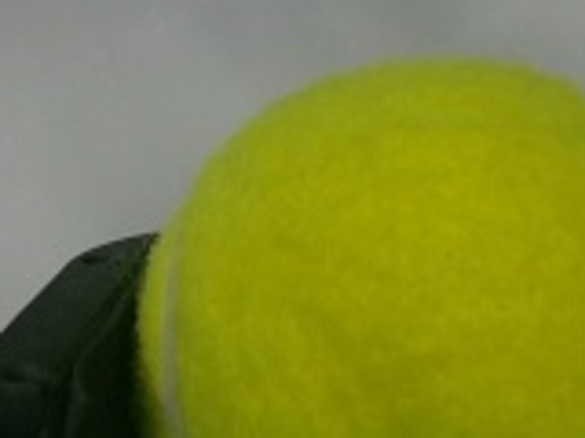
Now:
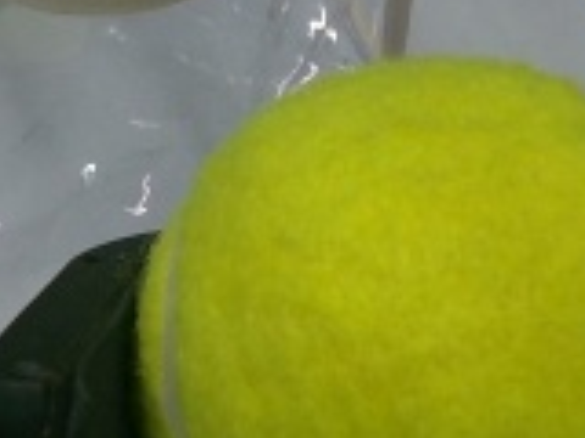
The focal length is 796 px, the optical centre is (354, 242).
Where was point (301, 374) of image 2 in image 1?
moved
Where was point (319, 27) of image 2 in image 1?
out of view
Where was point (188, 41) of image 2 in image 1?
out of view
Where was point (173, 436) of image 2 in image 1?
on the gripper
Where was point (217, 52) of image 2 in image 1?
out of view
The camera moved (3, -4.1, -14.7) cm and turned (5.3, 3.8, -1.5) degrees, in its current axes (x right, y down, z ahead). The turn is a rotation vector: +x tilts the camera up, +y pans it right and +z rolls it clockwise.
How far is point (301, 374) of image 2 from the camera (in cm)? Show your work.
In image 1: it moved, so can't triangulate
Depth by eye: about 6.9 cm
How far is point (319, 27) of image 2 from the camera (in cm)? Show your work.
In image 1: out of view, so can't triangulate
Depth by eye: about 36.3 cm
